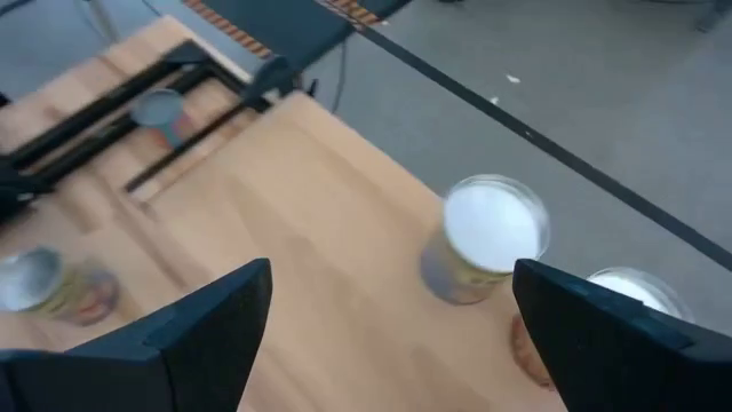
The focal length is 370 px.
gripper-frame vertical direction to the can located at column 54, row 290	down
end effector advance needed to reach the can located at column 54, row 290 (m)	0.213
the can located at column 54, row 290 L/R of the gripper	left
